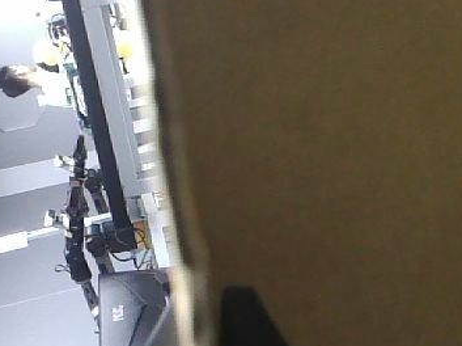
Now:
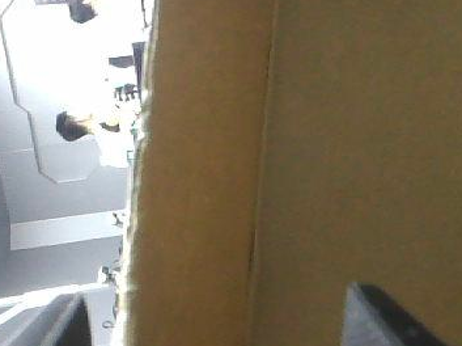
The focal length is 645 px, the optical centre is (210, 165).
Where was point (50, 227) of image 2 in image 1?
[2, 178]
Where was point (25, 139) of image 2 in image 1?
out of view
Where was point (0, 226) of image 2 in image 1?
out of view
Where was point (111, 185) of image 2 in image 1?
[62, 130]
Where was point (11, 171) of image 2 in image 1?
out of view
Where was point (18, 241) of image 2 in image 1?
out of view
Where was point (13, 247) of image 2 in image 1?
out of view
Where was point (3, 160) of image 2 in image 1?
out of view
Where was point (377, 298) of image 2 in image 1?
on the gripper
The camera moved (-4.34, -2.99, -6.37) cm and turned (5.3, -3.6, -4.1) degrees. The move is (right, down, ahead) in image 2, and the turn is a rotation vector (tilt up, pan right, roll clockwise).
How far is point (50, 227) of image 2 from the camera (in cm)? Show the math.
Same point in image 1: (2, 178)
Lens distortion: small
Without the rotation = (2, 178) rotated by (-5.3, 3.6, 4.1) degrees = (42, 224)
Parallax in x = 42 - 50 = -8 px, too small to triangulate
Estimated depth ~ 553.5 cm
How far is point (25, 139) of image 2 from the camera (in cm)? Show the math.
Same point in image 1: out of view, so can't triangulate
Estimated depth ~ 551.2 cm
